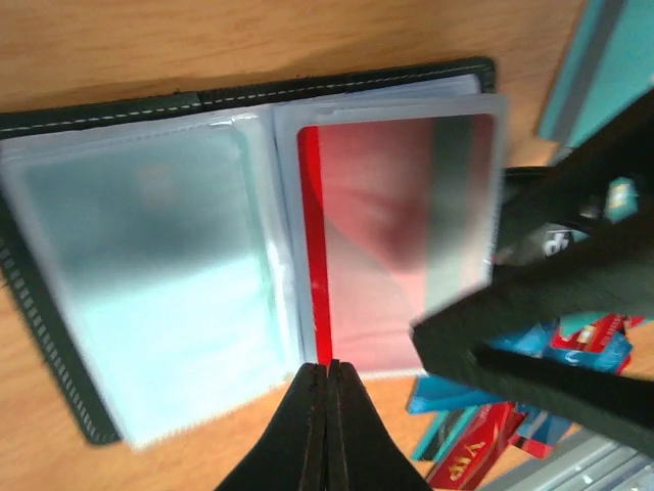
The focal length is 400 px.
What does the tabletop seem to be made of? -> The tabletop seems to be made of wood.
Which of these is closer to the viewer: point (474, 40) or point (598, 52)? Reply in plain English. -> The nearer to the camera, of point (474, 40) and point (598, 52), is point (474, 40).
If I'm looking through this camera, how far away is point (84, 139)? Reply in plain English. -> From the lens, point (84, 139) is about 3.7in away.
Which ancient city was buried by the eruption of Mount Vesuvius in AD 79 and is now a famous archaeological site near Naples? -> The city was Pompeii.
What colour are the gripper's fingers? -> The gripper's fingers are black.
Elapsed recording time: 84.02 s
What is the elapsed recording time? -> The elapsed recording time is 84.02 s.
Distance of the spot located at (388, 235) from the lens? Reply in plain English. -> Measured from the camera, the spot located at (388, 235) is 4.7in away.
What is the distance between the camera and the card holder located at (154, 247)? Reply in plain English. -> The camera is separated from the card holder located at (154, 247) by 4.3in.
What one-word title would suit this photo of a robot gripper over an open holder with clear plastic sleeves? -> Cardholder
